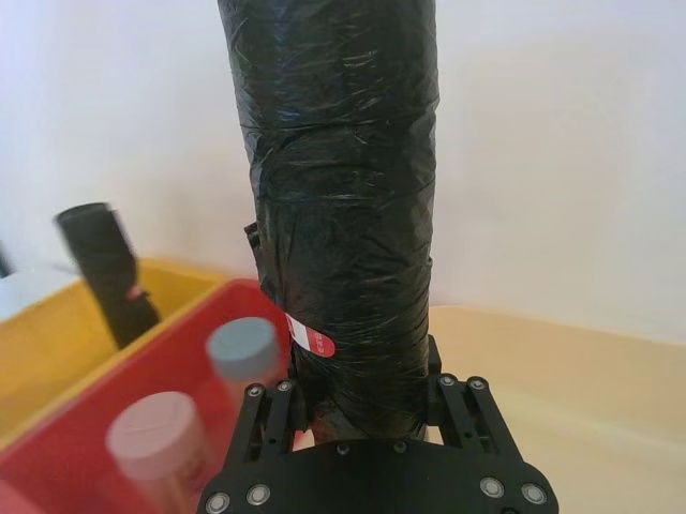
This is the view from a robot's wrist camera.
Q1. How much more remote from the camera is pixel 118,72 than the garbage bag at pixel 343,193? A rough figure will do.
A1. 36 centimetres

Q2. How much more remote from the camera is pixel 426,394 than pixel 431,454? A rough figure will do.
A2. 4 centimetres

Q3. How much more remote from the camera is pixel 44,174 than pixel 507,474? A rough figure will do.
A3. 55 centimetres

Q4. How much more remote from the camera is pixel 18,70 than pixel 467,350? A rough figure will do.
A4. 21 centimetres

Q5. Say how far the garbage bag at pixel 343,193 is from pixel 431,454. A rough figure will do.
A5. 7 centimetres

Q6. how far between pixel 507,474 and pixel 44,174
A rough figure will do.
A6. 77 centimetres

